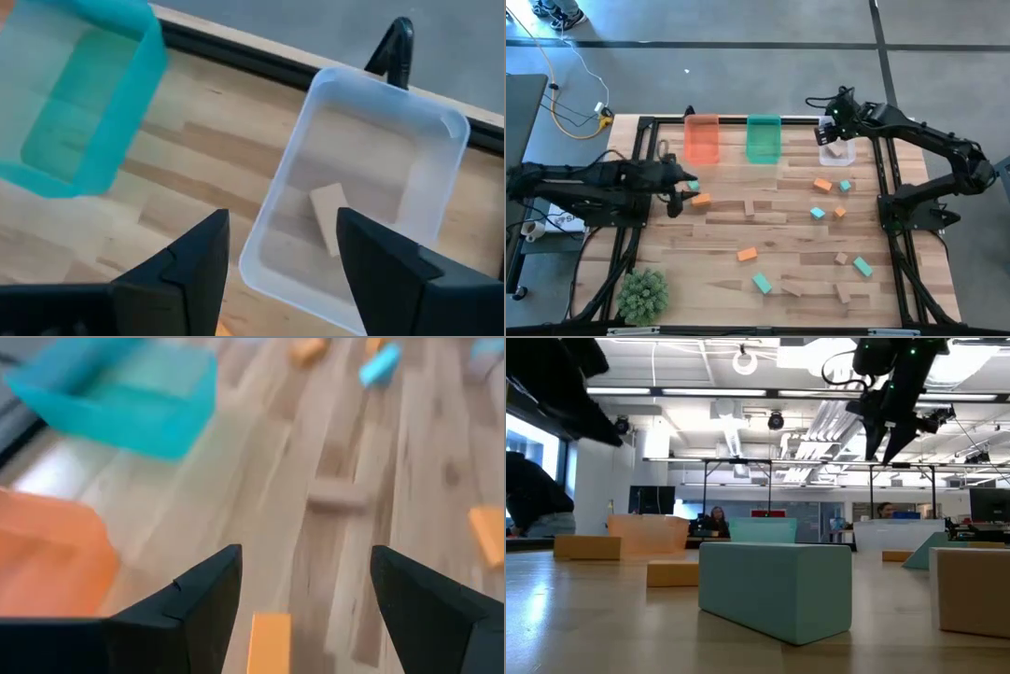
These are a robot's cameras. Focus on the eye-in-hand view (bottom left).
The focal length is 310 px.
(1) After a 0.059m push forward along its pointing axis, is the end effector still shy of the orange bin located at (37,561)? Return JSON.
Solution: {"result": true}
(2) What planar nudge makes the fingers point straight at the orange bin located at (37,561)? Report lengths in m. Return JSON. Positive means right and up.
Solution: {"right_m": -0.227, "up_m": -0.080}
